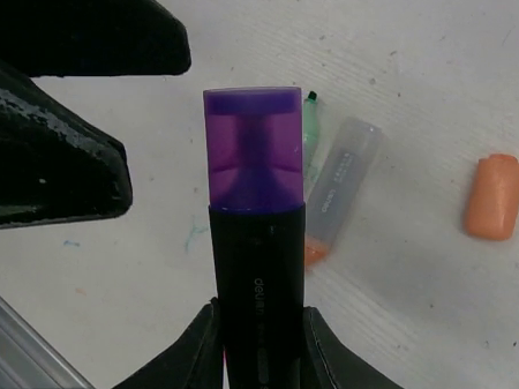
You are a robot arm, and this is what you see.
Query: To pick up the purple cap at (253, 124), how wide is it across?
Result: About 2.5cm.
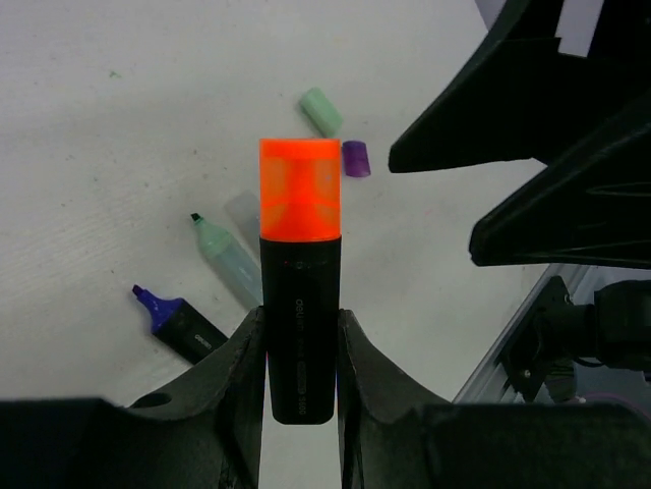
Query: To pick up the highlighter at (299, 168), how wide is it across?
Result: About 2.5cm.
